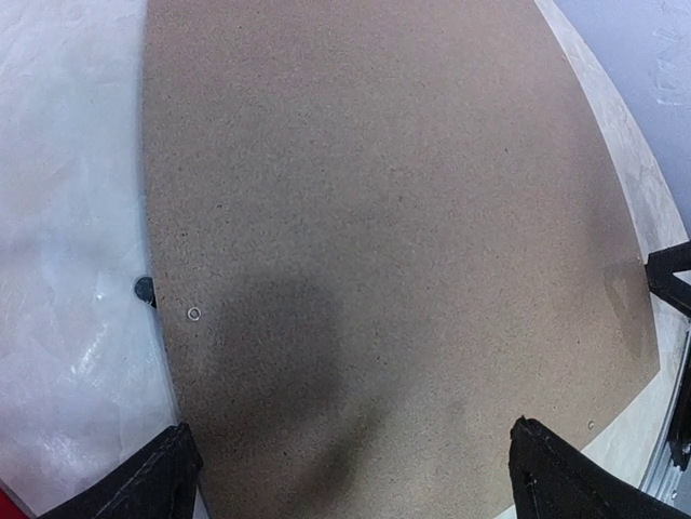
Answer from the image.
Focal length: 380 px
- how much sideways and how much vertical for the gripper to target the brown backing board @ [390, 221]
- Right by 0.016 m, then up by 0.038 m.
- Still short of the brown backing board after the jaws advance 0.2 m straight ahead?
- No.
